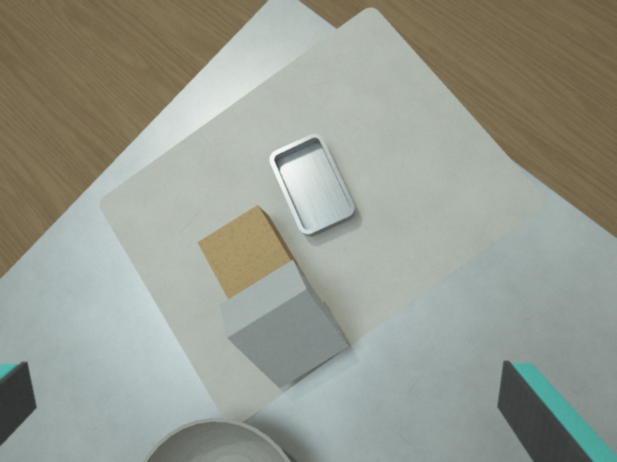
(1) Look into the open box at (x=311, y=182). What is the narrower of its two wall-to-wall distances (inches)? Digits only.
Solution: 2
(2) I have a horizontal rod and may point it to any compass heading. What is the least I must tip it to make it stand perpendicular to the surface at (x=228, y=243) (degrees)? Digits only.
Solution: 90
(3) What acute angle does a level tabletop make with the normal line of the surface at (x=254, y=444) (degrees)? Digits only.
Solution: 48
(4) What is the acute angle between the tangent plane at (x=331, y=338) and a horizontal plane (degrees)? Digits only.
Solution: 48
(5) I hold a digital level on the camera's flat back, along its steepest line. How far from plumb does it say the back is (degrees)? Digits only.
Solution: 78
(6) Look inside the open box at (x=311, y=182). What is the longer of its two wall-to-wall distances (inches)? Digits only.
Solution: 3
